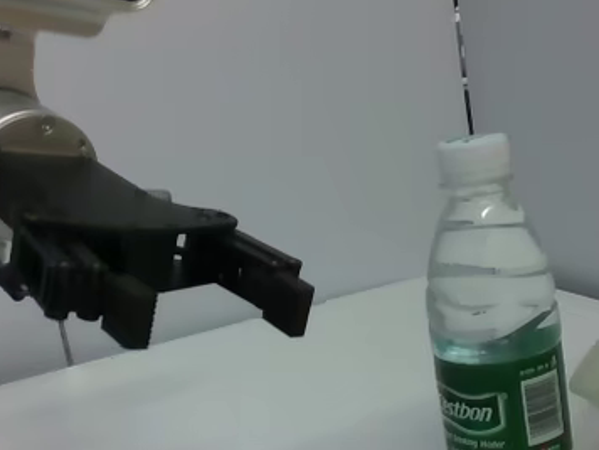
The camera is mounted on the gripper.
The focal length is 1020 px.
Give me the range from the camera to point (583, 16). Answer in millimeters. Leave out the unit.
779
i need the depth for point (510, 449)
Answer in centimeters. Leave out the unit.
45.0
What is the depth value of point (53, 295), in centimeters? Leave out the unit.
33.0
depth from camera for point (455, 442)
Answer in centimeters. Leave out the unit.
47.0
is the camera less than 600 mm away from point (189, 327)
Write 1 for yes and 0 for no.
0
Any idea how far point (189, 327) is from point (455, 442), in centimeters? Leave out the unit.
48.0
